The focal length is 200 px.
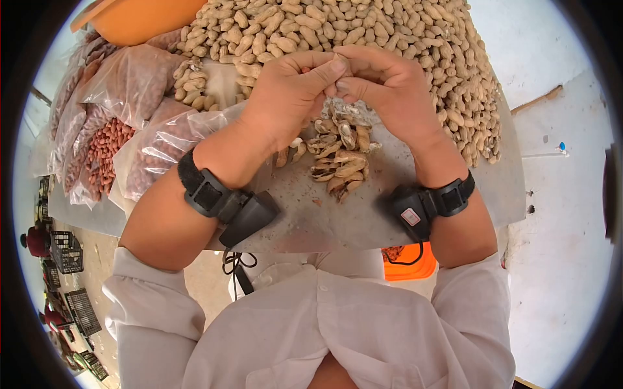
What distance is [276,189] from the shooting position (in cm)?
23.7

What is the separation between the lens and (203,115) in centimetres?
19.2

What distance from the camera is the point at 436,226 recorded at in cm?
20.9

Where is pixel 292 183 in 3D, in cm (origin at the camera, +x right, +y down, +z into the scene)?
(-2.8, -1.2, 23.7)

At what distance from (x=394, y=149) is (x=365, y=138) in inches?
2.31

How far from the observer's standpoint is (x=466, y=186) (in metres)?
0.168

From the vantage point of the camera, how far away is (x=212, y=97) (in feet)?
0.736

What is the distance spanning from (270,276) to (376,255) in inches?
11.08

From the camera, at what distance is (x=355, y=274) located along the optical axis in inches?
18.06

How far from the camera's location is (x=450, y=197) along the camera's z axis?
0.175 metres

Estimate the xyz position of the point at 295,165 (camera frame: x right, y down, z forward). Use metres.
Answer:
(-0.025, -0.035, 0.242)

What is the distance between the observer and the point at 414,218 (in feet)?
0.675

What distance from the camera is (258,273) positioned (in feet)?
1.461

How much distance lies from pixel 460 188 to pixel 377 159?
115 millimetres

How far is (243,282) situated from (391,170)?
0.424 metres

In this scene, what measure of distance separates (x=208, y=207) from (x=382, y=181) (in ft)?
0.671

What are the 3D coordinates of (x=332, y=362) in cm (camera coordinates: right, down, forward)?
(1.5, 15.1, 13.0)

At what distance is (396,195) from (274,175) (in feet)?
0.477
